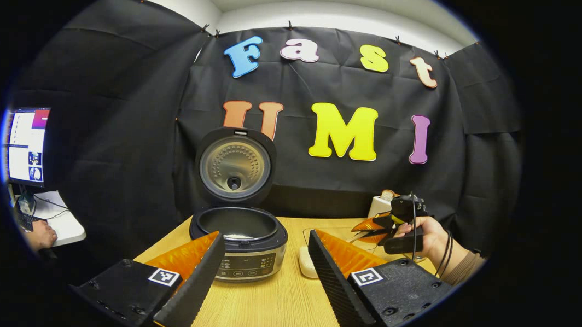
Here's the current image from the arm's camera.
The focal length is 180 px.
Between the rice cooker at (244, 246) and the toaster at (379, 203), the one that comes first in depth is the rice cooker.
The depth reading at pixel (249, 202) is 473 millimetres.
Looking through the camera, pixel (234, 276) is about 258 millimetres away.
